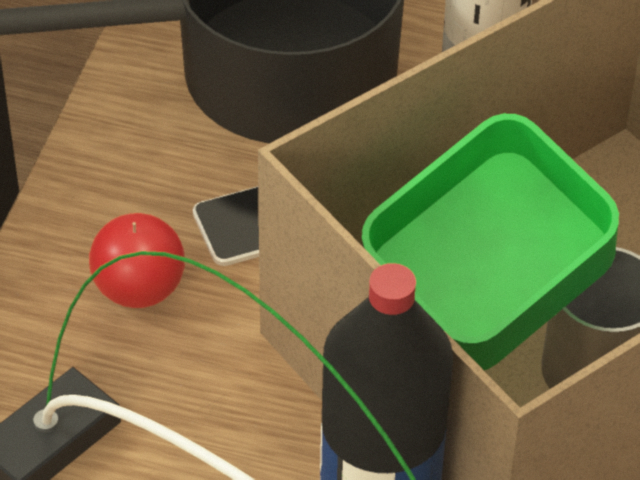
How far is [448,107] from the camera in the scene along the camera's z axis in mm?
1703

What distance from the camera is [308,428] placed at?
1696 millimetres

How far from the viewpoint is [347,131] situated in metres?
1.64

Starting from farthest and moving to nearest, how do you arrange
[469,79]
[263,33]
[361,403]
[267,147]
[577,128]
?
[263,33] > [577,128] > [469,79] > [267,147] > [361,403]

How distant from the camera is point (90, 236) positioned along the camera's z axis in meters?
1.82

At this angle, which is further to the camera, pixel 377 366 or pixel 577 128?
pixel 577 128

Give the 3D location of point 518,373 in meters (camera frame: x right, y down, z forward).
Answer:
(0.160, 0.107, 1.730)

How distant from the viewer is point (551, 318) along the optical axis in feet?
5.49

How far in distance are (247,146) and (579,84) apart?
298 millimetres

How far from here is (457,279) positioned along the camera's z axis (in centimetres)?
165.7

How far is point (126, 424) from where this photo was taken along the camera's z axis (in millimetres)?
1696

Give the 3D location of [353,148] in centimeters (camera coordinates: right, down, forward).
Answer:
(2.6, -7.0, 165.6)

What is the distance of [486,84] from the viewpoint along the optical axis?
171.6 centimetres

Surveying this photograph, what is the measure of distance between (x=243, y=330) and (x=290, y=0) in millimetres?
388

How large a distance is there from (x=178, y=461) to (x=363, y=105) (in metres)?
0.31

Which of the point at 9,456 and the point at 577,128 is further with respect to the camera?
the point at 577,128

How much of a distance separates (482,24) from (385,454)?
54.3cm
